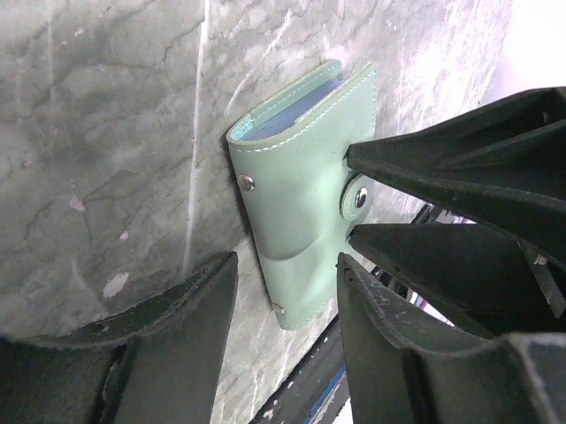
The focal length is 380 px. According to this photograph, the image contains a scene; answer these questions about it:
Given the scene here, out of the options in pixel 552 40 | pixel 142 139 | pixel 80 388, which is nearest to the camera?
pixel 80 388

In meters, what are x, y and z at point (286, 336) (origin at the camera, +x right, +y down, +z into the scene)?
(0.003, 0.070, 0.214)

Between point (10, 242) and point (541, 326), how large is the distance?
17.1 cm

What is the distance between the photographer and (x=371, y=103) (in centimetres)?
15.9

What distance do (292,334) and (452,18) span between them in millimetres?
252

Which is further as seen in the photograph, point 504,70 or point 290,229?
point 504,70

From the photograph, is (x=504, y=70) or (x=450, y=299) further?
(x=504, y=70)

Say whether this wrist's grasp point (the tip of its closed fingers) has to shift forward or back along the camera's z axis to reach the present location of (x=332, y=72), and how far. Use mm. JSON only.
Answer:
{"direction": "forward", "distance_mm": 20}

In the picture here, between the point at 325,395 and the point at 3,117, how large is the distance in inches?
11.03

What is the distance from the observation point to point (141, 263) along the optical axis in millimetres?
120

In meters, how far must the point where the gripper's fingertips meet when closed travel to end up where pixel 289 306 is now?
0.036

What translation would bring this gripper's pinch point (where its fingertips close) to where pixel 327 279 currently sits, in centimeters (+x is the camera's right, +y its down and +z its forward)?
(2.1, 1.4, 3.3)

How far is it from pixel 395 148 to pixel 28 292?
0.129m

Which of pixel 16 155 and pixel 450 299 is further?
pixel 450 299

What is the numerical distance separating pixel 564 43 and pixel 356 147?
0.477 meters

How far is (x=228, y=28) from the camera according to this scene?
119mm

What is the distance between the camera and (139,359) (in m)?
0.063

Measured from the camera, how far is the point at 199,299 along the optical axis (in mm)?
99

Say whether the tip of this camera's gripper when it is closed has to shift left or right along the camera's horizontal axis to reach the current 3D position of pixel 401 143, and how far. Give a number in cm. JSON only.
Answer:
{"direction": "right", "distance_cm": 4.8}

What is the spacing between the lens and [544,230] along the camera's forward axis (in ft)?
0.343

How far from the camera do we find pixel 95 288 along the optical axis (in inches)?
4.30

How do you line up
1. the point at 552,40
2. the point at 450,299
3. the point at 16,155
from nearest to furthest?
the point at 16,155
the point at 450,299
the point at 552,40

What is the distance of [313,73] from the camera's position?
0.518ft

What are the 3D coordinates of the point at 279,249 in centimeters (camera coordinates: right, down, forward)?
(-0.1, 1.5, 15.1)

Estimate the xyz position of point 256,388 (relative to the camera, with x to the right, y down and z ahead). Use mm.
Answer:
(-14, 94, 204)

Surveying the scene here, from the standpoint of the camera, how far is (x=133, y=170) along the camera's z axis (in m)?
0.108
